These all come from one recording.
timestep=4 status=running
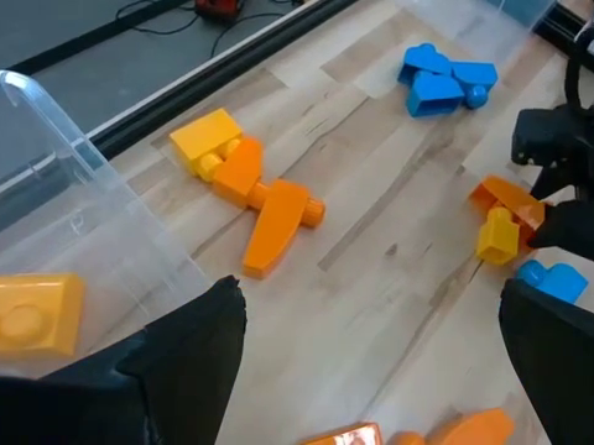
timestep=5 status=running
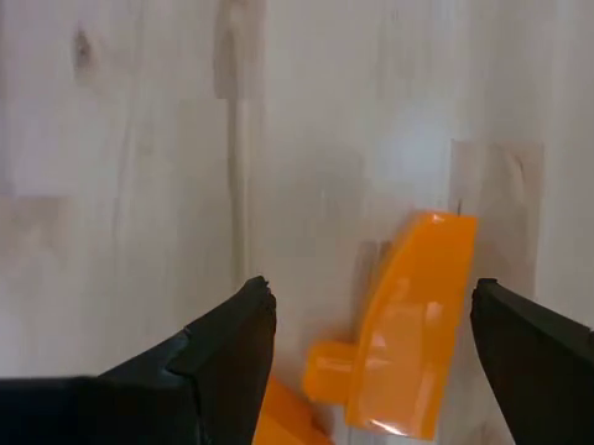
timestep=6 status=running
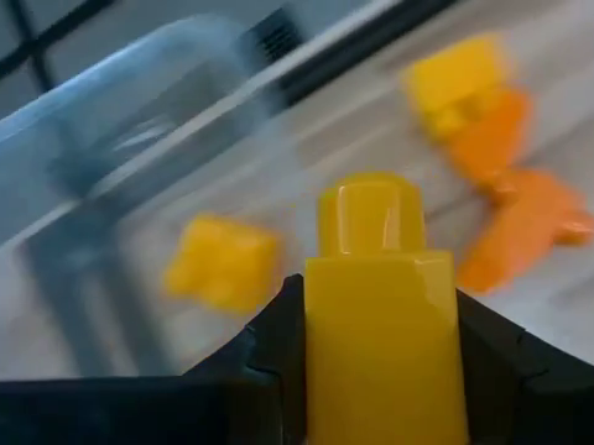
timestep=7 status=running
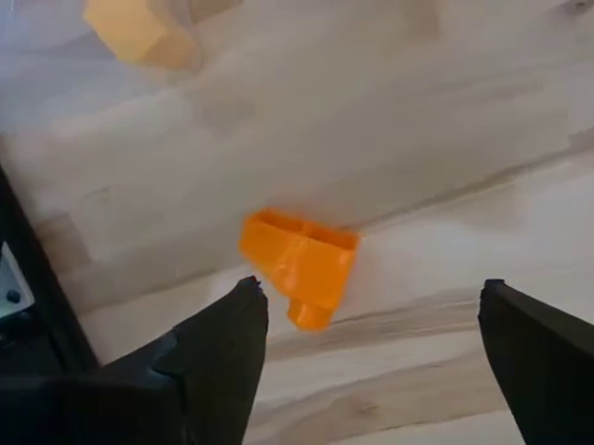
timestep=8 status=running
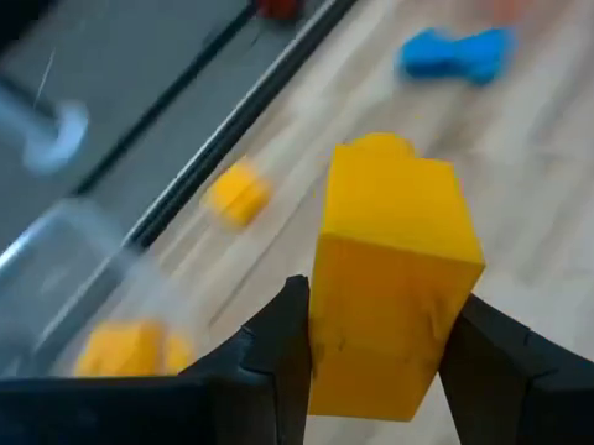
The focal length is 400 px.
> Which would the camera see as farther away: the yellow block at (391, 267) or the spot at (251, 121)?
The spot at (251, 121).
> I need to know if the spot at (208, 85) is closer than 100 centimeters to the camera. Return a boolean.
False
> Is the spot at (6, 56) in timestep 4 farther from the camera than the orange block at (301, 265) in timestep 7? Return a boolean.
True
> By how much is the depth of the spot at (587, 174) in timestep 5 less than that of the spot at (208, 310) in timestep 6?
17.8 centimeters.
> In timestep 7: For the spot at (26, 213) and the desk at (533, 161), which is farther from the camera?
The spot at (26, 213).
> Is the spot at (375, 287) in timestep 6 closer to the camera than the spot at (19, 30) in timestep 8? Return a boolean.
True
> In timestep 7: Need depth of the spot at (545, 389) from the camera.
7.1 centimeters.
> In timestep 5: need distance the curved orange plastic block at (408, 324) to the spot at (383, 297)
1.5 centimeters.
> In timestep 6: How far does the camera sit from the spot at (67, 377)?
38.8 centimeters.
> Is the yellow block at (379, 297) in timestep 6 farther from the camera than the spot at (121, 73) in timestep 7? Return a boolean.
False
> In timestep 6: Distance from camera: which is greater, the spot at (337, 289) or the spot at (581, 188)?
The spot at (581, 188).
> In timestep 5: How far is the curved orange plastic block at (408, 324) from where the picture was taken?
15.5 centimeters.
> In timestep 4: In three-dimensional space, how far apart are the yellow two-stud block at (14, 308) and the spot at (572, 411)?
35.5 centimeters.
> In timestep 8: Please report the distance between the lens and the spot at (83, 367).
44.2 centimeters.
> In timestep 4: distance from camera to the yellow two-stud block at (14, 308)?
31.3 centimeters.
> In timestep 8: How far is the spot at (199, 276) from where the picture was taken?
50.4 centimeters.
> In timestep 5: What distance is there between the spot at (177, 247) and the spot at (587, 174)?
19.6 centimeters.
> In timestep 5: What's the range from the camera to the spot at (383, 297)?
15.7 centimeters.
